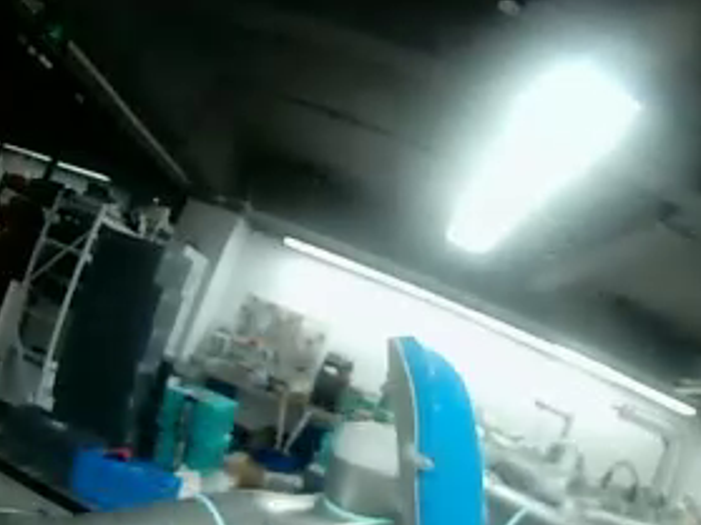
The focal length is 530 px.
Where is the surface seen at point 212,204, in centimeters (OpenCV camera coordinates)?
(-170.6, -76.0, 641.2)

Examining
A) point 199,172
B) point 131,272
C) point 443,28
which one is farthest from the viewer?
point 199,172

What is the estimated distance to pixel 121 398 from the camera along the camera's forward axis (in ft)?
5.70

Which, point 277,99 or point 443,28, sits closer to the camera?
point 443,28

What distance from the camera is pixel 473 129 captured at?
3382 mm

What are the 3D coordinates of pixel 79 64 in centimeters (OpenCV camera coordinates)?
(-248.9, -191.2, 414.7)

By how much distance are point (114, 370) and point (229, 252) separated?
4.47m

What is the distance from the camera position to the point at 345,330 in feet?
18.86

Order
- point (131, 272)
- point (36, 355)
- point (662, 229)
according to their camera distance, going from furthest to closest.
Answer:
point (36, 355), point (662, 229), point (131, 272)

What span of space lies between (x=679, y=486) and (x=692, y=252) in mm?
2975

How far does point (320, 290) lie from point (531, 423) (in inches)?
107.18

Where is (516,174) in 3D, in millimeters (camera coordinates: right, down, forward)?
(876, -504, 2782)

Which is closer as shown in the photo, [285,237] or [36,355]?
[36,355]

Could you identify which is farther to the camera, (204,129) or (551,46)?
(204,129)

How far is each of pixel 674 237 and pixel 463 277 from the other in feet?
8.44

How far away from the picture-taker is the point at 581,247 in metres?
4.12

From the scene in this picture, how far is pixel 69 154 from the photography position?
5.05 m

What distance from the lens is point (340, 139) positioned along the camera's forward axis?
4331 mm

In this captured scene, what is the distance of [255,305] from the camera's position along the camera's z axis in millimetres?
5934

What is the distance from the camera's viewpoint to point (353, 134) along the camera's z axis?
4.18 meters

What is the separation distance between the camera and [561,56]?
2409mm

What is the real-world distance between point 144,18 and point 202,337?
11.887 feet

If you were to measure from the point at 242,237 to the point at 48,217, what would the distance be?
243.4cm
